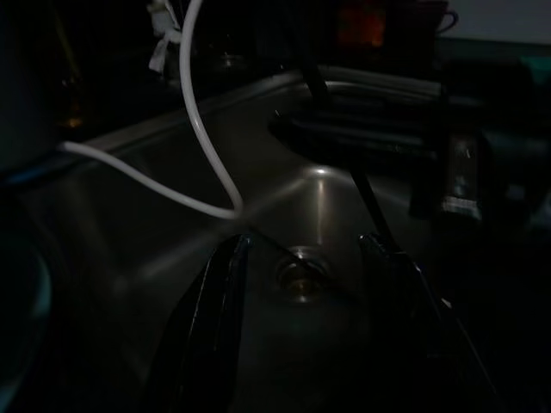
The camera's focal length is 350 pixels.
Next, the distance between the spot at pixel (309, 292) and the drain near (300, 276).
~3.2 centimeters
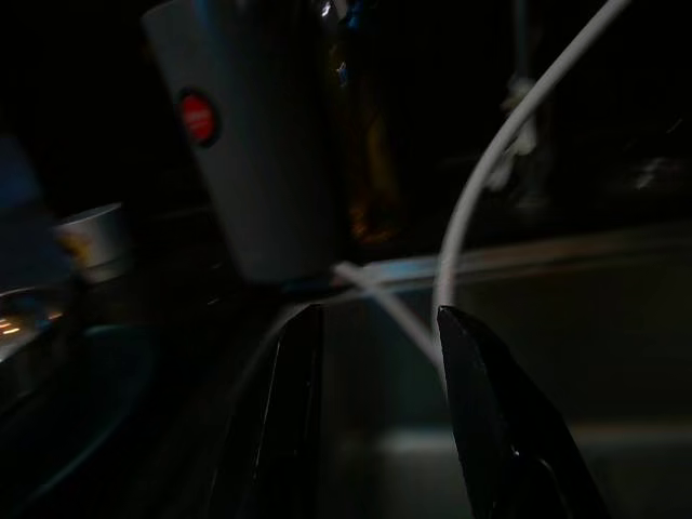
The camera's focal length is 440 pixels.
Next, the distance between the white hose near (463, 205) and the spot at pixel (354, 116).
~15.8 centimeters
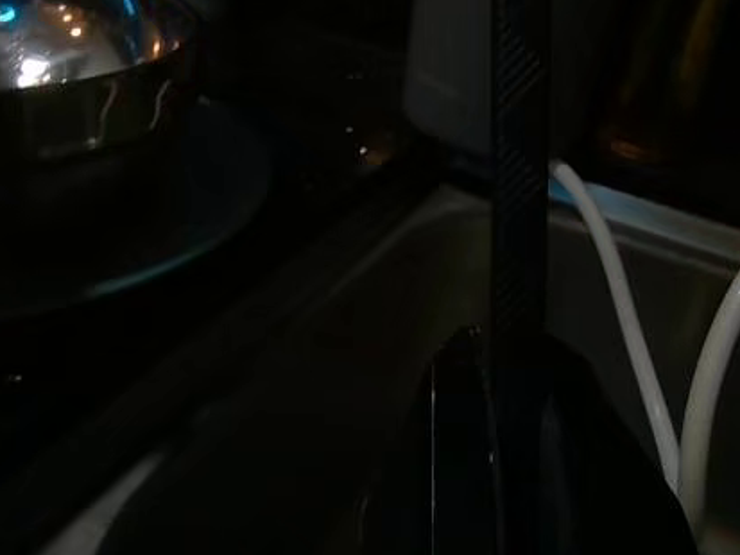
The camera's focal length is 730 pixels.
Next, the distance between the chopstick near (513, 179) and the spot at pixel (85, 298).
~16.7 centimeters
